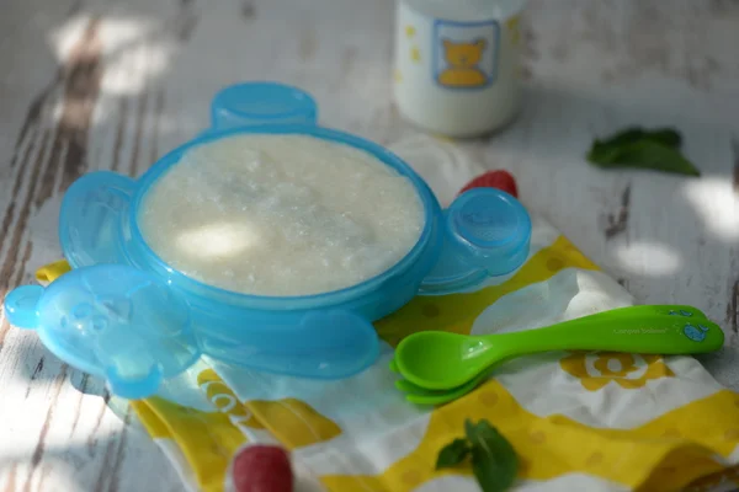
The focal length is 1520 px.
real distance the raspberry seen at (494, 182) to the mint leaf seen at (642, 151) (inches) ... 4
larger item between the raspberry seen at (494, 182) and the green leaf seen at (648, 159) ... green leaf
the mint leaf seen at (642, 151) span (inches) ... 2
